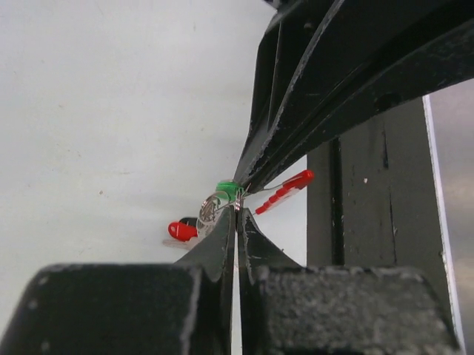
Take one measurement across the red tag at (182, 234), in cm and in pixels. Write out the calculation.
Real size ≈ 2.1 cm
Opposite edges: (182, 222), (182, 241)
Size in pixels = 241 − 222 = 19 px
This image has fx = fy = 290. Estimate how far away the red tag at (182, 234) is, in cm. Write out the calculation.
Depth = focal length × real size / size in pixels = 290 × 2.1 / 19 = 32.1 cm
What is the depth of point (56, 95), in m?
0.38
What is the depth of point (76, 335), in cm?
3.0
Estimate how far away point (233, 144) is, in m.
0.37
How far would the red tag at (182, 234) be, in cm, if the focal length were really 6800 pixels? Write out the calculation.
Depth = focal length × real size / size in pixels = 6800 × 2.1 / 19 = 751.6 cm
